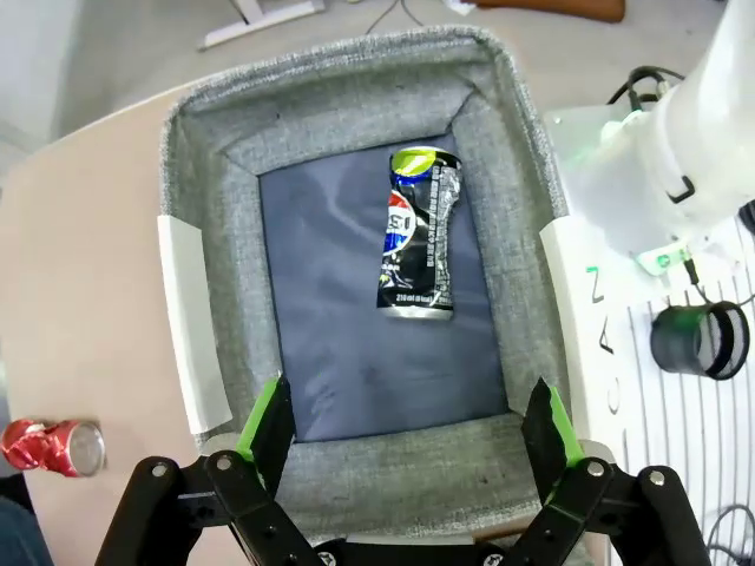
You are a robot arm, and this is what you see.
The dark can at [417, 231] — depth?
27.2 centimetres
The dark can at [417, 231] width?
4.1 centimetres
depth of the red can at [52, 447]
28.8 centimetres
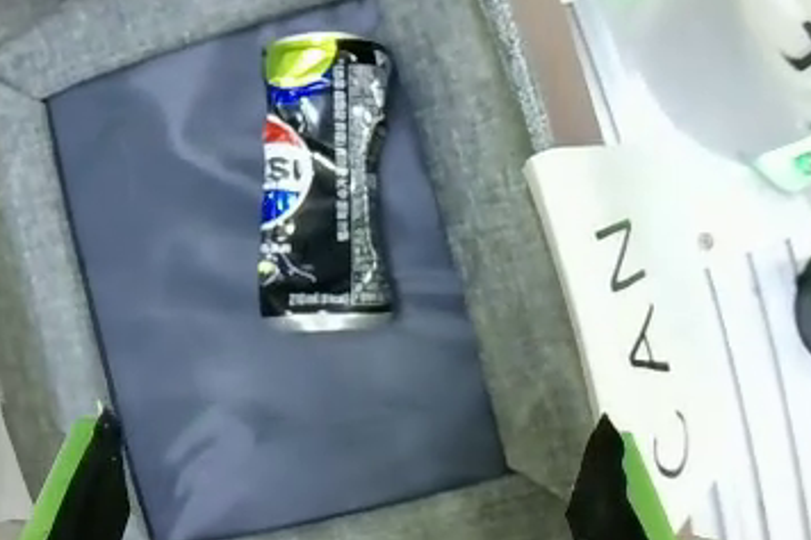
The blue can — depth?
30.7 centimetres
The blue can width?
4.3 centimetres
depth of the CAN basket
35.1 centimetres
